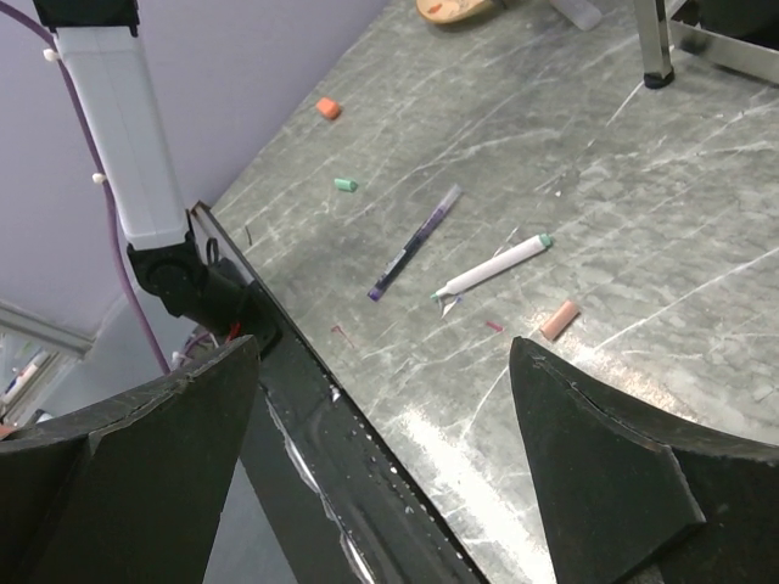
[request] If the robot visits the purple pen located at (396,267) first and then the white pen located at (537,243), which way does it travel between them, right or left?
[reply] Right.
[request] If a text caption were centered exactly between the white pen located at (537,243) and the purple pen located at (396,267), on which side of the caption would the purple pen located at (396,267) be: right or left?
[reply] Left.
